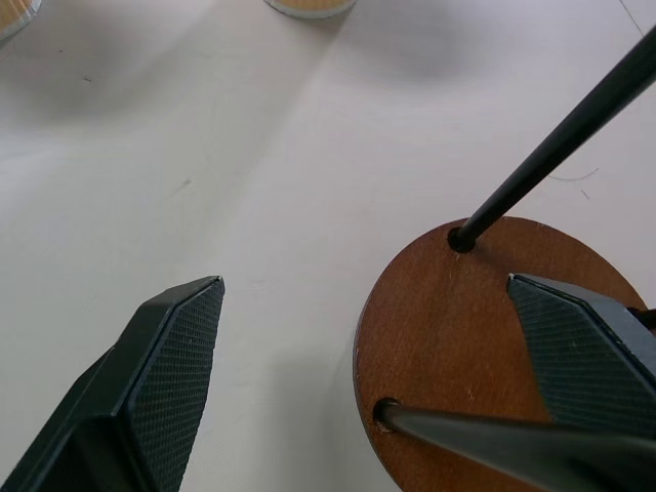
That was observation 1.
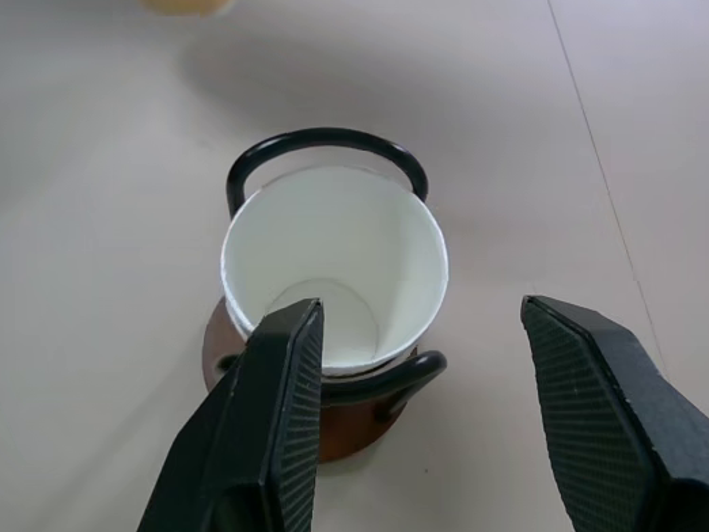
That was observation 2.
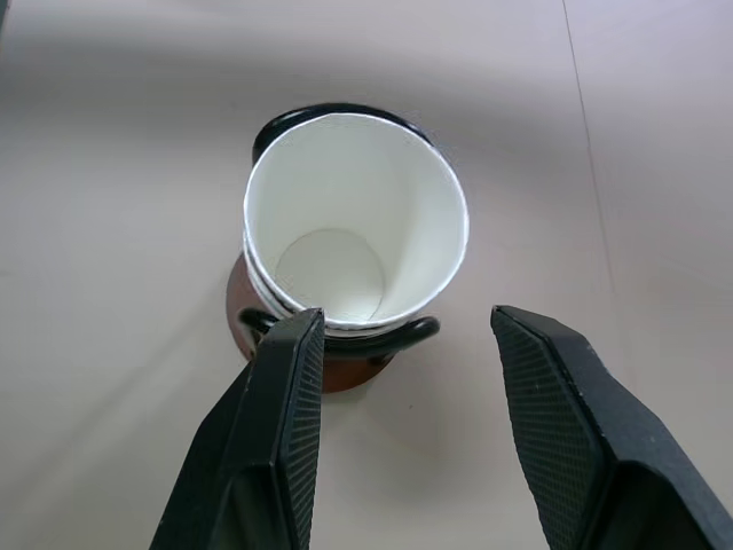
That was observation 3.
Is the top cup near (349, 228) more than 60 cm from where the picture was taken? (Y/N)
N
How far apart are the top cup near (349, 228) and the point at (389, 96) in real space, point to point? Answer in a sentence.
The distance of the top cup near (349, 228) from the point at (389, 96) is about 10.8 cm.
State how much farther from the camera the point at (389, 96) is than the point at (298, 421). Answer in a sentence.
The depth gap between the point at (298, 421) and the farther point at (389, 96) is 23.5 cm.
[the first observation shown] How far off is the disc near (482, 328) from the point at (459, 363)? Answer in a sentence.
Going straight from the point at (459, 363) to the disc near (482, 328) covers 1.5 cm.
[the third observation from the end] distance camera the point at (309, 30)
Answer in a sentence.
The estimated depth of the point at (309, 30) from the camera is 19.4 cm.
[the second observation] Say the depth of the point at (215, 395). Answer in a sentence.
The distance between the lens and the point at (215, 395) is 7.1 cm.
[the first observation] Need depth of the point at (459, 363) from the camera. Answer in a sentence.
Measured from the camera, the point at (459, 363) is 13.4 cm away.
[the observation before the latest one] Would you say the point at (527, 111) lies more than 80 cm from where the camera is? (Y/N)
N
